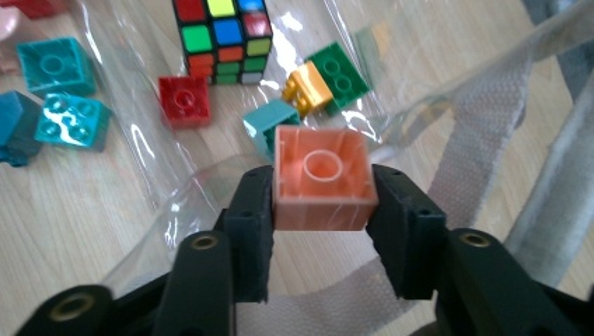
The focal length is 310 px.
A gripper closing on the red brick seen at (182,99) needs an opening of about 32 mm.
The range from the camera to the green brick seen at (339,66) is 235 mm.
